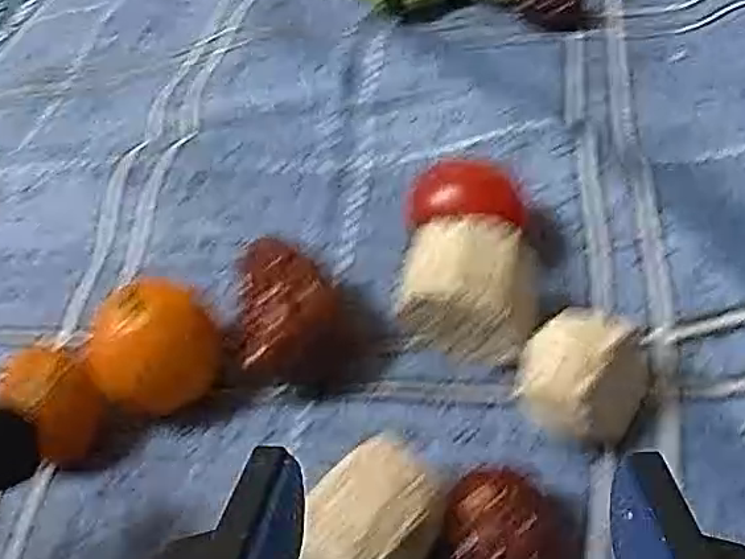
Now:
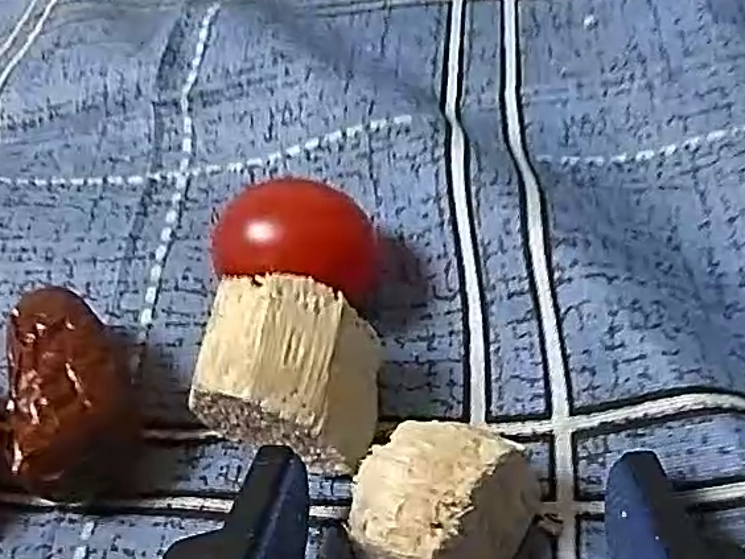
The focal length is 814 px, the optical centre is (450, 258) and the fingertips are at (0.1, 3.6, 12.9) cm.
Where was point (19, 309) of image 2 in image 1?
[245, 255]
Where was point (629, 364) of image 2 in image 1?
[711, 291]
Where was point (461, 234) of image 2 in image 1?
[589, 205]
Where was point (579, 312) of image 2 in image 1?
[674, 257]
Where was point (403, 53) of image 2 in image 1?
[538, 75]
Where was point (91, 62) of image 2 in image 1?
[281, 75]
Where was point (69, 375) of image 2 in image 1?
[295, 299]
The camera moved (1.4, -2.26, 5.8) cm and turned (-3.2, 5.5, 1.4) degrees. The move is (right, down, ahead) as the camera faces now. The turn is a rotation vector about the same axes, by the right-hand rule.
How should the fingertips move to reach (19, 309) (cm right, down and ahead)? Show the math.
Match in image 1: (245, 255)
Lens distortion: too large to triangulate
Depth ≈ 14.6 cm
Right of the camera ≈ -8.6 cm
Down from the camera ≈ 1.0 cm
Offset = (right, down, depth) − fingertips = (-8.6, 1.0, 14.6) − (0.1, 3.6, 12.9) = (-8.7, -2.6, 1.7) cm
If I closed now, would that point be between the fingertips? no
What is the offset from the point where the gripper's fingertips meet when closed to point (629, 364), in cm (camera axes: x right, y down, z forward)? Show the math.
Match in image 1: (711, 291)
Lens distortion: small
With the camera's turn undone = (711, 291) rotated by (3.2, -5.5, -1.4) degrees = (627, 240)
Shift in y = 240 − 364 = -124 px
Pixels from centre = 240 − 258 = -18 px
Depth = (focal length × move down − pixels from centre × move ahead) / shift = (814 × (-2.26) − (-18) × 5.8) / (-124) = (-1839.64 − (-104.4)) / (-124) = -1735.24 / (-124) = 14.0 cm
Right of the camera = (x − centre x) × depth / focal length = (629 − 450) × 14.0 / 814 = 3.1 cm
Down from the camera = (y − centre y) × depth / focal length = (364 − 258) × 14.0 / 814 = 1.8 cm
Offset = (right, down, depth) − fingertips = (3.1, 1.8, 14.0) − (0.1, 3.6, 12.9) = (3.0, -1.8, 1.1) cm
If I closed now, would that point be between the fingertips? maybe
